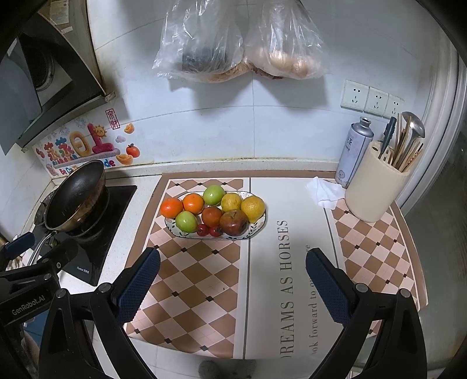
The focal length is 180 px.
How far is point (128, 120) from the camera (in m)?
0.483
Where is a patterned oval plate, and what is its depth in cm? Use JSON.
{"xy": [258, 227], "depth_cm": 44.1}
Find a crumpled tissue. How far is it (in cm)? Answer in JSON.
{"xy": [323, 192], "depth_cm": 51.1}
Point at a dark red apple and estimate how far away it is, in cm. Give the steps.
Pixel: (233, 222)
Edges: (221, 228), (247, 217)
Apparent size = sqrt((247 - 221)^2 + (228 - 217)^2) = 28 px
Physical size ≈ 6.6 cm
Distance = focal length * physical size / apparent size = 180 * 6.6 / 28 = 42.4 cm
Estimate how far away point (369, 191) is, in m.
0.385
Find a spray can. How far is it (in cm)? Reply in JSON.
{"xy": [354, 151], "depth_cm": 43.2}
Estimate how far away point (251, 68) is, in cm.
34.8
